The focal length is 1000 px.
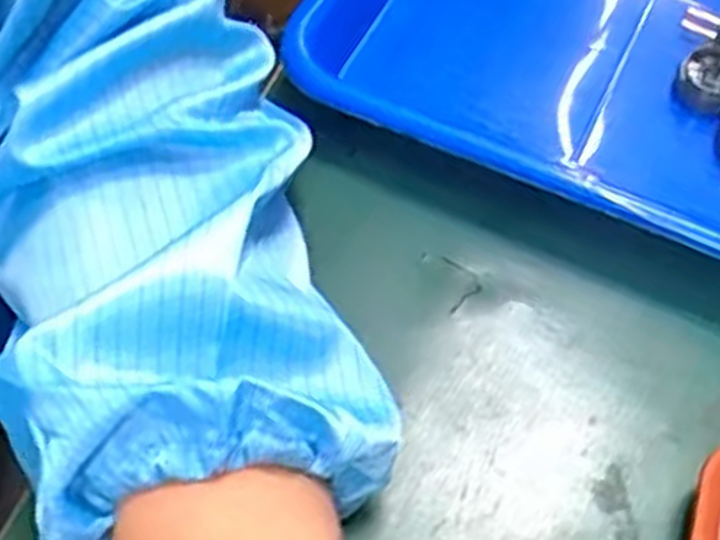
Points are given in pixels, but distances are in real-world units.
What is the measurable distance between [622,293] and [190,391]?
0.182 metres

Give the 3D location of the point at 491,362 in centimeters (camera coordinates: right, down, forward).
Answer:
(4.6, 3.2, 34.7)

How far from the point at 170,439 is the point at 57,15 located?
5.43 inches

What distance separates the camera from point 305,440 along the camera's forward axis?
27.6cm

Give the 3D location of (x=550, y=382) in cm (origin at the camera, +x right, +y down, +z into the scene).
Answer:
(6.7, 3.9, 34.4)

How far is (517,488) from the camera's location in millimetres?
327

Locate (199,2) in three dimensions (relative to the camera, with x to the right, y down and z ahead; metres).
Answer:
(-0.050, -0.084, 0.316)

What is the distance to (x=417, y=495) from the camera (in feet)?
1.063

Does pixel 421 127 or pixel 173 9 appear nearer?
pixel 173 9

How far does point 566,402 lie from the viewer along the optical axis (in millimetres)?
340

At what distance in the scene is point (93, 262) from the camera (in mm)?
301

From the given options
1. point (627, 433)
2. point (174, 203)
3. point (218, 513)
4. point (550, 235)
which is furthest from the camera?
point (550, 235)

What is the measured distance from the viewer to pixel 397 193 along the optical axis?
39.2 centimetres

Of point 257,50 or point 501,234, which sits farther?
point 501,234

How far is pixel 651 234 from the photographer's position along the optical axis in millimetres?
356

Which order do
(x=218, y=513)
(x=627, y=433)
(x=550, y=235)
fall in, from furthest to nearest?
(x=550, y=235)
(x=627, y=433)
(x=218, y=513)

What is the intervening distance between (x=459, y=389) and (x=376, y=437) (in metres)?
0.065

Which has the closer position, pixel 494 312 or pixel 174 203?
pixel 174 203

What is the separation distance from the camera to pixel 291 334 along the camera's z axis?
0.291m

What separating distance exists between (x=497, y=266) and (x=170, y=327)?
143mm

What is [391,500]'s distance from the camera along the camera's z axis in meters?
0.324

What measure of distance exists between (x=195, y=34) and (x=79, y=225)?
0.233 feet

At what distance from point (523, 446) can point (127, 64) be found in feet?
0.579
